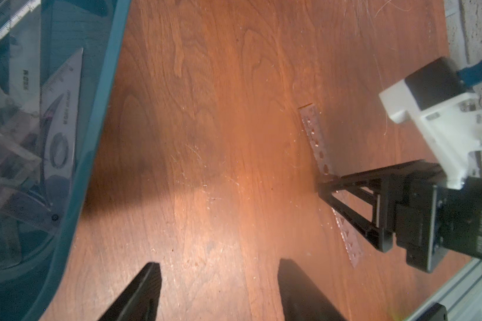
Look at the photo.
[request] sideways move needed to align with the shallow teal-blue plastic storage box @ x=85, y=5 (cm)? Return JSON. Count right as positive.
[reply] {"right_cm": -10.6}
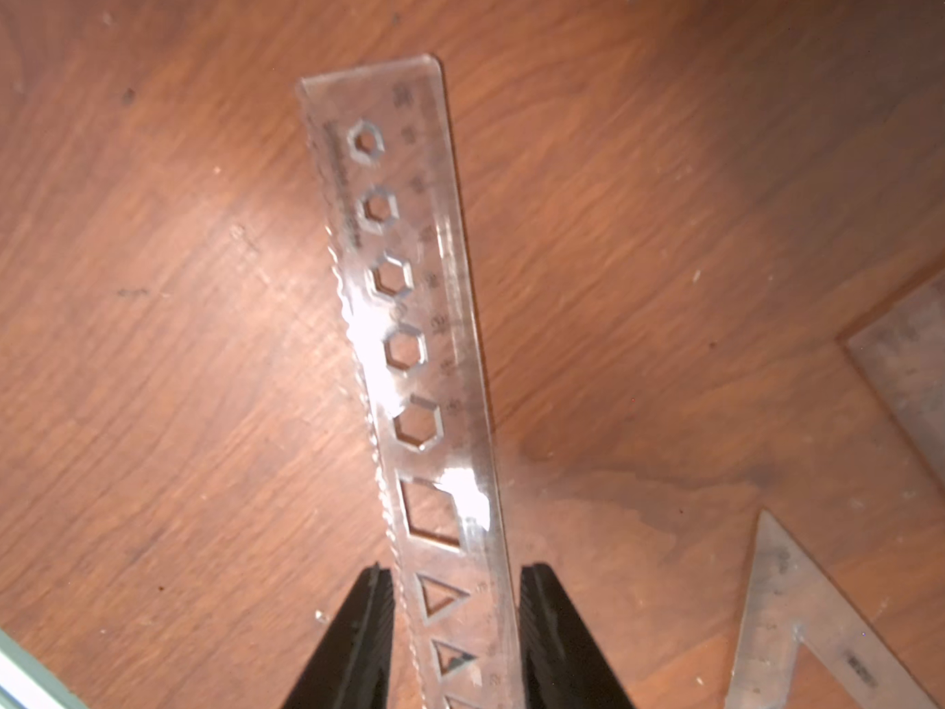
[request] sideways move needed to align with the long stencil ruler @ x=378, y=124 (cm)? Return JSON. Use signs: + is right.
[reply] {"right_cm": -2.0}
